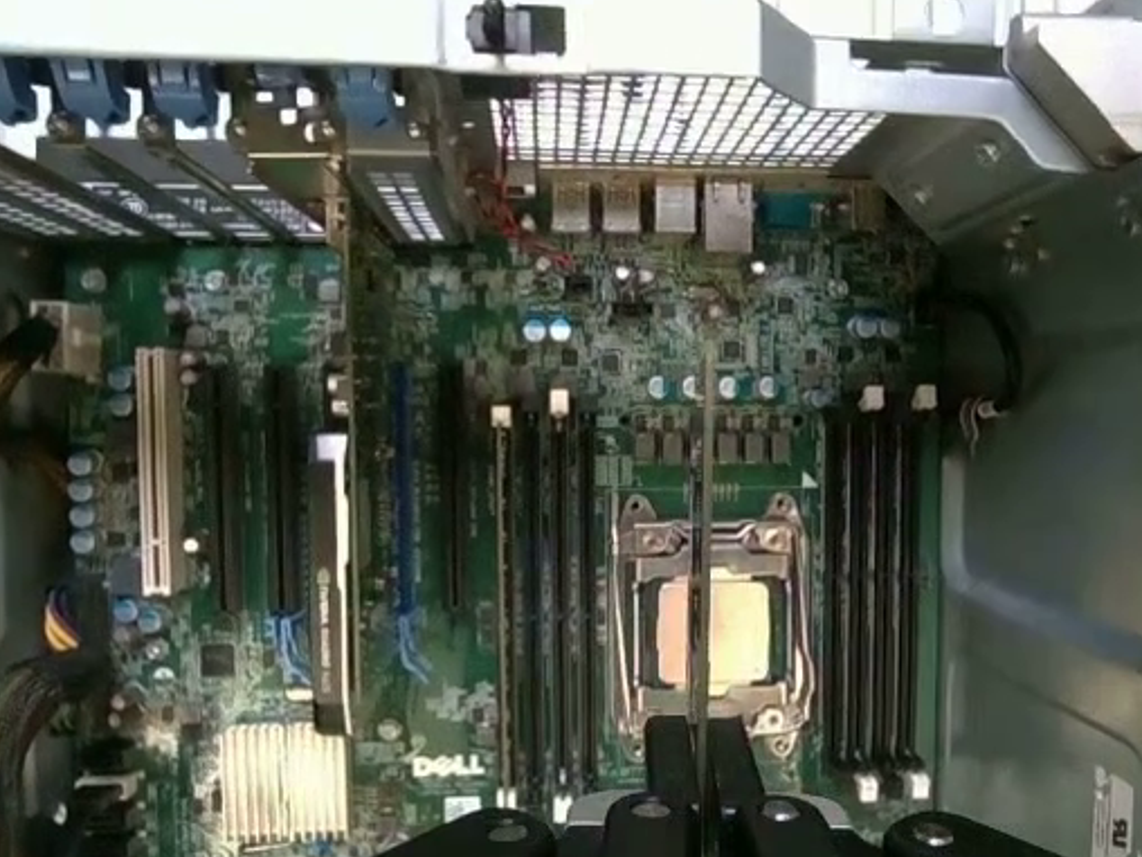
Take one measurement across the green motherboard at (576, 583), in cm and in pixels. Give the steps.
True span ≈ 26.8 cm
Opposite edges: (110, 603), (842, 573)
Span in the image = √((842 - 110)² + (603 - 573)²) = 733 px
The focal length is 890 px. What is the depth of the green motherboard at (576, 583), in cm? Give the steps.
Distance = focal length · true span / span in the image = 890 · 26.8 / 733 = 32.5 cm
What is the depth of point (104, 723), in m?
0.315
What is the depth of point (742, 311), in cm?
33.4
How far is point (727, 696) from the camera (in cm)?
33.5
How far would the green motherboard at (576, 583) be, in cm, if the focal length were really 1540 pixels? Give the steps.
Distance = focal length · true span / span in the image = 1540 · 26.8 / 733 = 56.3 cm
